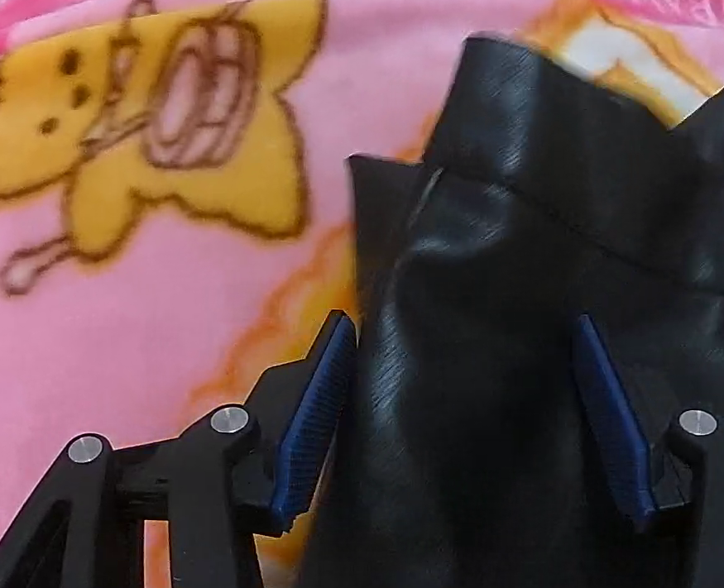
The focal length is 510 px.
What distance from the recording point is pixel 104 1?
26.5 cm

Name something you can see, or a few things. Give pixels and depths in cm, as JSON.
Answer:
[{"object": "black leather jacket", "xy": [669, 303], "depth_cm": 13.1}, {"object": "pink cartoon blanket", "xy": [74, 303], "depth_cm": 17.2}]

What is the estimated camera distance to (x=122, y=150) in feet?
0.701

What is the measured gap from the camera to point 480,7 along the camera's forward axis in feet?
0.894

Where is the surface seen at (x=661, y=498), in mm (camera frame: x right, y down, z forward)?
(41, 32, 61)

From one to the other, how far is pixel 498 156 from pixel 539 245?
2.6cm

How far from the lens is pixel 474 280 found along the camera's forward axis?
12.0 centimetres

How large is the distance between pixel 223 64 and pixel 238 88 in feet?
0.058

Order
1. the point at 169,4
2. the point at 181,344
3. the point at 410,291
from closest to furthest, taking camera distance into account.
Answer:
the point at 410,291
the point at 181,344
the point at 169,4

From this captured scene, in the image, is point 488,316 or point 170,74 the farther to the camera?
point 170,74

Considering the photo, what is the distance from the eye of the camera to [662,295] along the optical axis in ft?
0.434

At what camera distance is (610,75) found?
258 mm

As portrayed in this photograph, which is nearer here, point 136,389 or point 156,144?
point 136,389

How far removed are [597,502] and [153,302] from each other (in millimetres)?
154

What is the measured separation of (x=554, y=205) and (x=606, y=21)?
258 millimetres

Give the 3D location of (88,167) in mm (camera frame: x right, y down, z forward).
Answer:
(-129, -51, 208)

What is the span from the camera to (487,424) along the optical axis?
0.366 ft

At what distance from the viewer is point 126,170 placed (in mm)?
208
